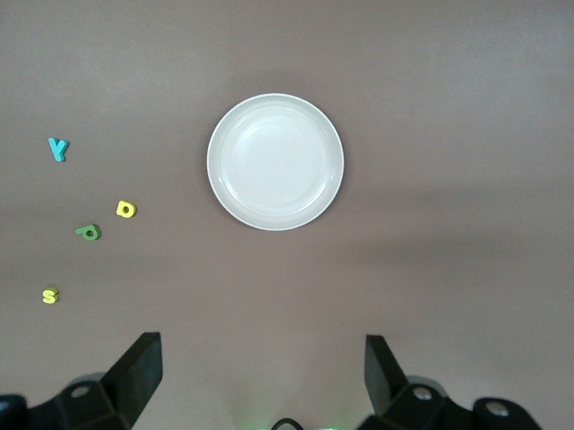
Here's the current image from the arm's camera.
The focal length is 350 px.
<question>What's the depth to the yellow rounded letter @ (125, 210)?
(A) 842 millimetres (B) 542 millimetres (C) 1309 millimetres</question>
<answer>(B)</answer>
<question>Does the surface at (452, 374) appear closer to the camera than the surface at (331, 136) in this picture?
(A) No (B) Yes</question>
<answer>(A)</answer>
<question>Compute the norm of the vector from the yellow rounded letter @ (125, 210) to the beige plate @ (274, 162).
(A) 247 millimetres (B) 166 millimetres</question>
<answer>(A)</answer>
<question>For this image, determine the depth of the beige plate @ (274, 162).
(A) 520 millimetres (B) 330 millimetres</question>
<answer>(A)</answer>
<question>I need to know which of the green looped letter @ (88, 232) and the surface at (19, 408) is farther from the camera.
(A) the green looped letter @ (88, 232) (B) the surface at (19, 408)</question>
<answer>(A)</answer>
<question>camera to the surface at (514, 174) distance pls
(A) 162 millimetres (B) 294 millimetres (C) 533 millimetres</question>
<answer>(C)</answer>
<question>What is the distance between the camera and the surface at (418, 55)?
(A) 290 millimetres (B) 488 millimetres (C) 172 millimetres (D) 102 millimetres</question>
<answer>(B)</answer>
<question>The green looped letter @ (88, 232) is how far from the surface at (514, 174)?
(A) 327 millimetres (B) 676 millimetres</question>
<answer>(B)</answer>
